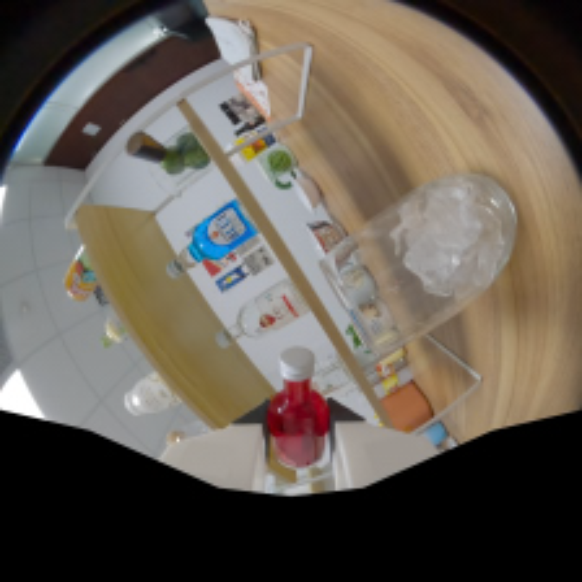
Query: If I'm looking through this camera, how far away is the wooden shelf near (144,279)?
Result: 24.2 centimetres or so.
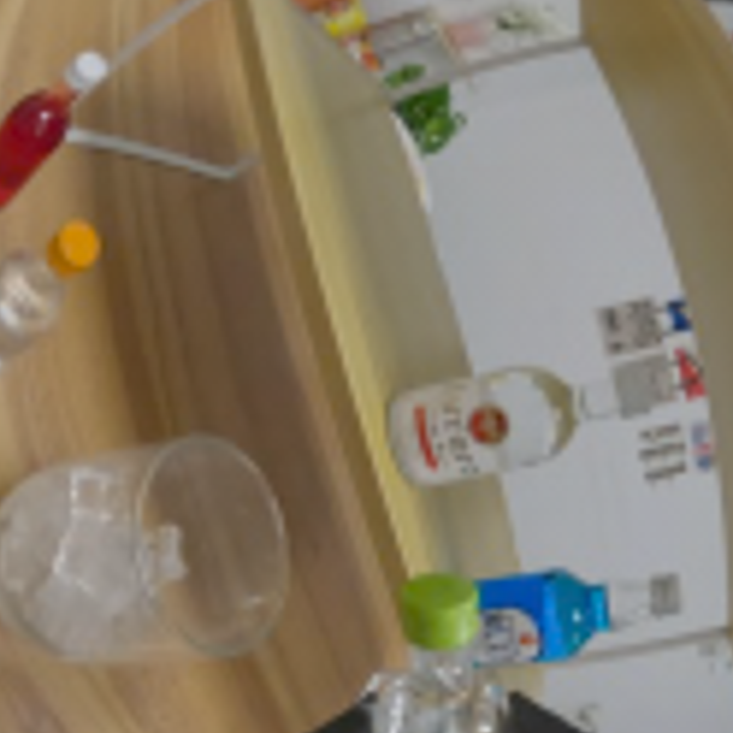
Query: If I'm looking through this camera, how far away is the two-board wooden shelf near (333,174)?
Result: 21.8 centimetres or so.
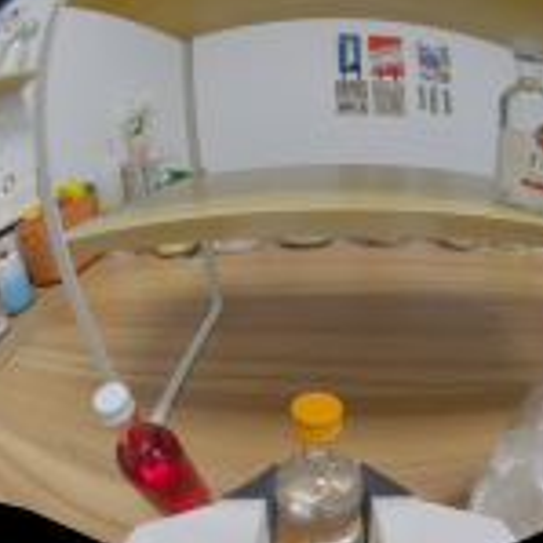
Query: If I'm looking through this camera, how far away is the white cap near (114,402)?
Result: 11.6 centimetres or so.
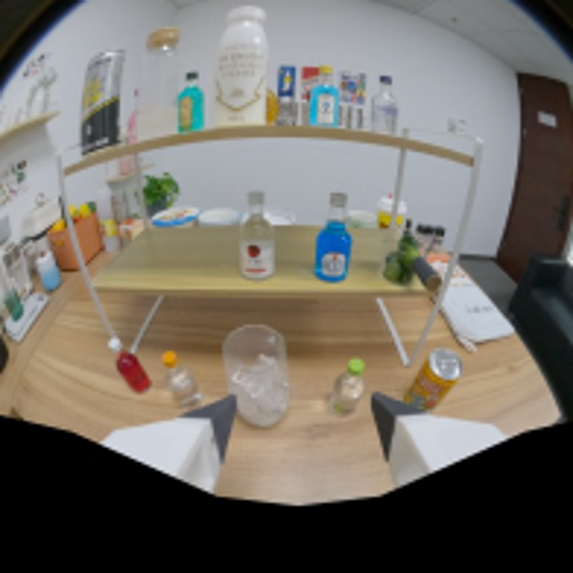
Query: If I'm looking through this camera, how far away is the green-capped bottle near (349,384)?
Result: 27.7 centimetres or so.
